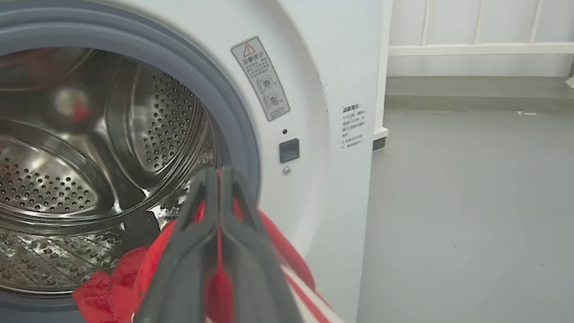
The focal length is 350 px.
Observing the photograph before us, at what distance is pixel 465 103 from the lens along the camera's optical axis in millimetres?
1711

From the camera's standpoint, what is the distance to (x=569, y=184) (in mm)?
1140

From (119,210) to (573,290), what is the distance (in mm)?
957

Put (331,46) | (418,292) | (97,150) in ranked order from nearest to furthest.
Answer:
(331,46)
(97,150)
(418,292)

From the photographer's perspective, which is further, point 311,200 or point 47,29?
point 311,200

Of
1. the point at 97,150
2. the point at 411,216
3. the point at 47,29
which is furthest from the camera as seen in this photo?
the point at 411,216

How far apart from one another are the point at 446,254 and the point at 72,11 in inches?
36.27

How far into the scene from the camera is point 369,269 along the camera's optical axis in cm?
85.6

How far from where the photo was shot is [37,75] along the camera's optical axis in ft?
1.67

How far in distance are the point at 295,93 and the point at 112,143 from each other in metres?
0.45

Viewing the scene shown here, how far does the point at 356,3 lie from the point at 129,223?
0.59 meters

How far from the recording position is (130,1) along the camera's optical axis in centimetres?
23.2

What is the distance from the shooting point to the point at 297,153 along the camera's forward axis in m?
0.37

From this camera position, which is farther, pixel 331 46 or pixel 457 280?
pixel 457 280

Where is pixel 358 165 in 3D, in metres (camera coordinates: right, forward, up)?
(0.076, 0.400, -0.005)

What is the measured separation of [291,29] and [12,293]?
1.332 feet

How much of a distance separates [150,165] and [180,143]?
0.07 metres

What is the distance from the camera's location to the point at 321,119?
0.35m

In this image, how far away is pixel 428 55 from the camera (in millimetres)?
1861

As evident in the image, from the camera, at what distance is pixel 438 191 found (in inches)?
44.41

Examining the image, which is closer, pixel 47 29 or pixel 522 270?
pixel 47 29

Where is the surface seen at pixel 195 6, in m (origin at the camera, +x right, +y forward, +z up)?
(-0.069, 0.258, 0.119)

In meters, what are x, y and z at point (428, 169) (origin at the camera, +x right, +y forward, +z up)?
(0.458, 1.237, -0.028)
